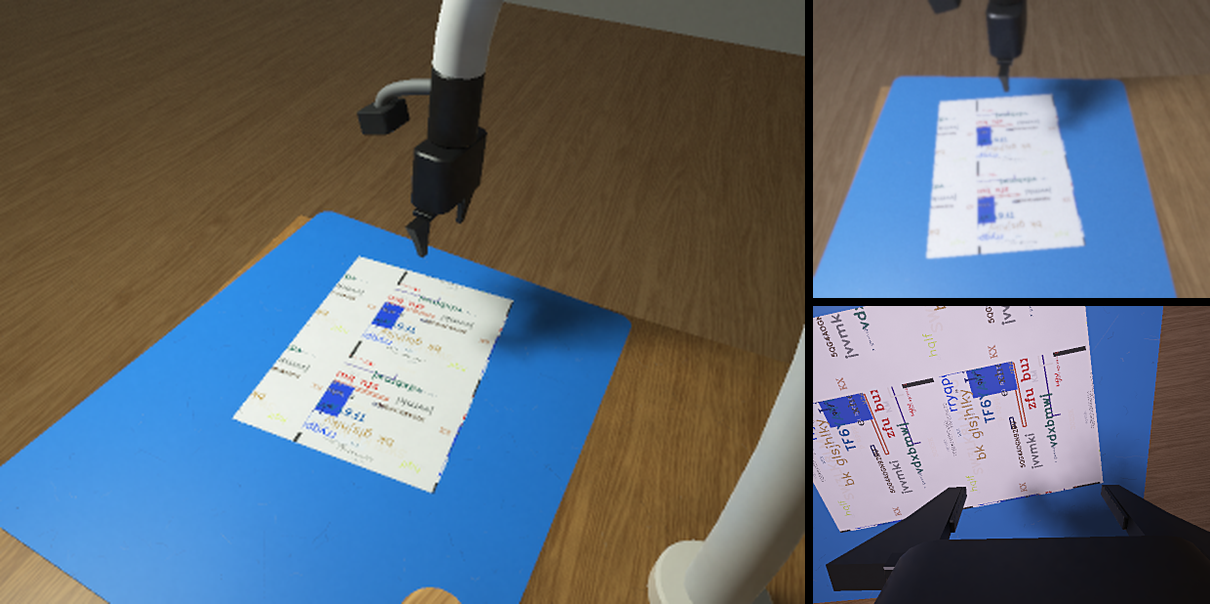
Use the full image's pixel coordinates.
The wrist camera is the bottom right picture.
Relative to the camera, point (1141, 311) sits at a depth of 18.4 cm.
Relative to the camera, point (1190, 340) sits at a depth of 92.5 cm.
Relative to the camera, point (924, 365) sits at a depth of 20.4 cm.
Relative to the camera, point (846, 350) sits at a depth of 19.9 cm.
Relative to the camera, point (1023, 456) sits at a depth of 24.2 cm.
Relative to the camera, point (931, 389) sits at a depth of 21.3 cm.
